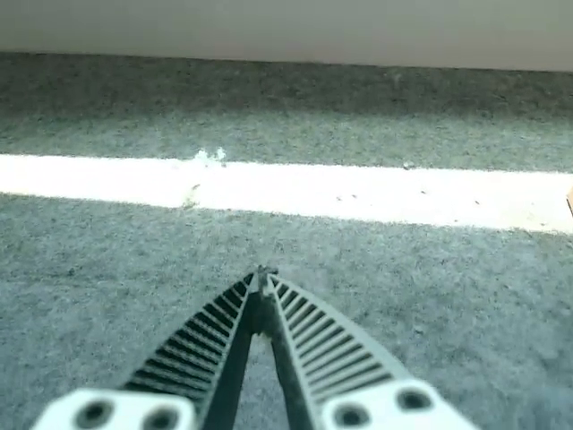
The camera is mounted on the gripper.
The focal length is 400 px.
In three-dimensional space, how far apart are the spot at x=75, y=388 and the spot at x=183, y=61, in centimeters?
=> Approx. 35.9 cm.
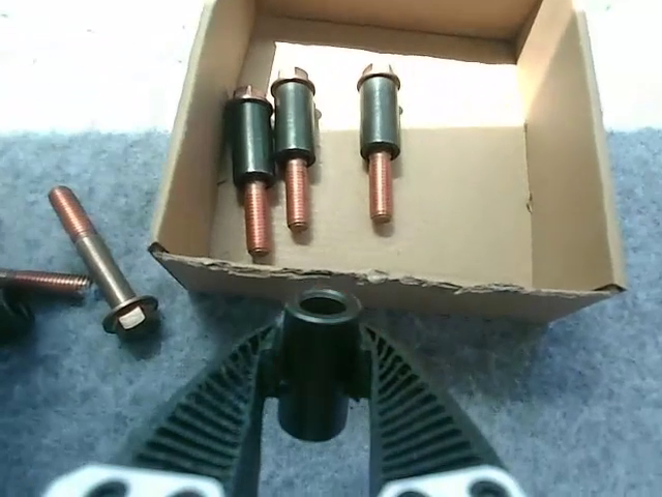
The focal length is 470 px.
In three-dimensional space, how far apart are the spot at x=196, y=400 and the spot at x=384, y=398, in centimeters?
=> Approx. 3.8 cm.
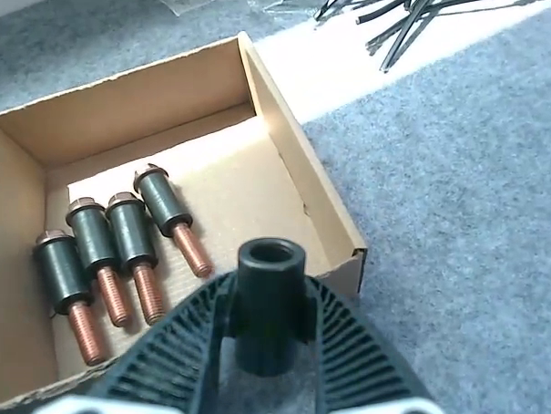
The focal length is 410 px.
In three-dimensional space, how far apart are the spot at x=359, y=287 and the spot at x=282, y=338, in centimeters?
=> Approx. 8.6 cm.
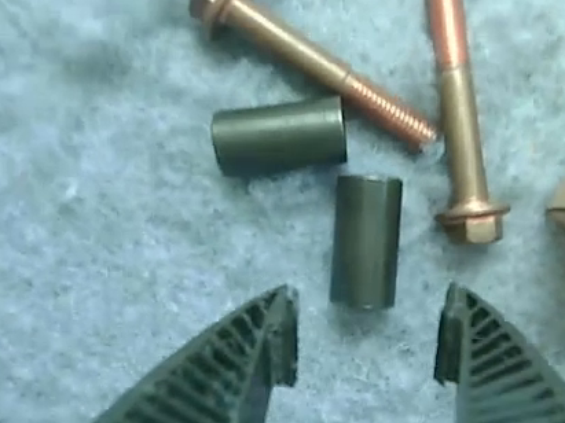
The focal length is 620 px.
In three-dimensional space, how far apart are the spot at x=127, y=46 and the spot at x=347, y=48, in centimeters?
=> Approx. 6.3 cm.
